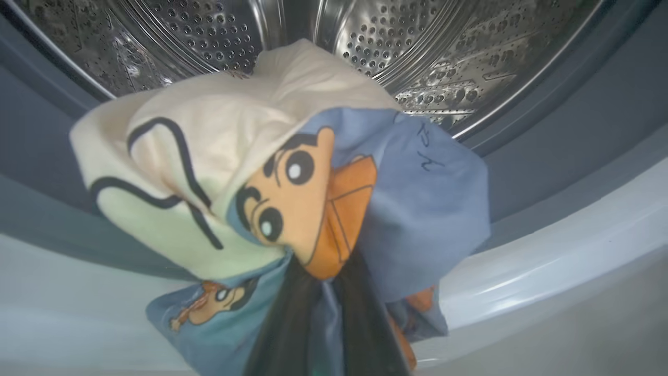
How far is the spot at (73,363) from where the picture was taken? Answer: About 0.158m.
